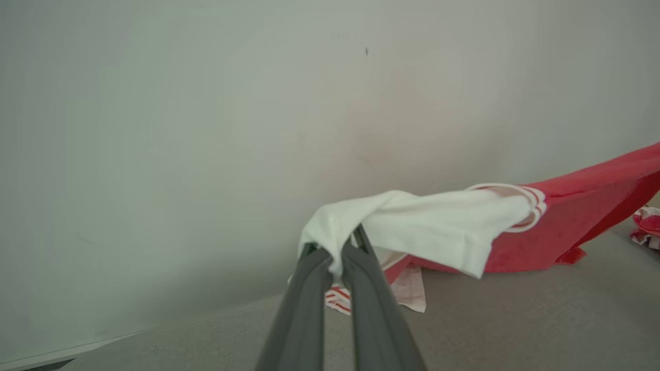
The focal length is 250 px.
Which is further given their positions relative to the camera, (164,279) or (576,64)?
(164,279)

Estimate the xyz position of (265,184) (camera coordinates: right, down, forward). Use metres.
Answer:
(-0.088, 0.011, 0.359)

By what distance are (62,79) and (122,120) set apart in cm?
6.2

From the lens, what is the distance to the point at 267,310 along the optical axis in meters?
0.340

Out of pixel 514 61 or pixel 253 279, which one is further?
pixel 253 279

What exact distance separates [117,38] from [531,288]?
1.899 feet

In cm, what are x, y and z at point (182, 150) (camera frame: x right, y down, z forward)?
(-17.7, -3.3, 30.8)

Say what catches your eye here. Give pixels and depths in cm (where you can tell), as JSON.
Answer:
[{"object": "garment", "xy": [566, 226]}, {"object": "pale wall", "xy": [180, 129], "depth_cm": 29.3}]

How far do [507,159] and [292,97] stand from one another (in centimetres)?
38.2

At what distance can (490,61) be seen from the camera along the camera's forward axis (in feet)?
1.035

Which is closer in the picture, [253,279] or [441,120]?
[441,120]

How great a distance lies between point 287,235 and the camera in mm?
430

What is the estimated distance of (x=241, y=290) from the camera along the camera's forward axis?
1.633 feet

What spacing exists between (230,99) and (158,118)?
3.29 inches

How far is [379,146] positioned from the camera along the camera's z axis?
0.357 meters

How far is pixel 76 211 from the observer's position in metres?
0.333

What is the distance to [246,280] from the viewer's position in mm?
481

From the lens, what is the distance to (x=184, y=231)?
1.265 ft
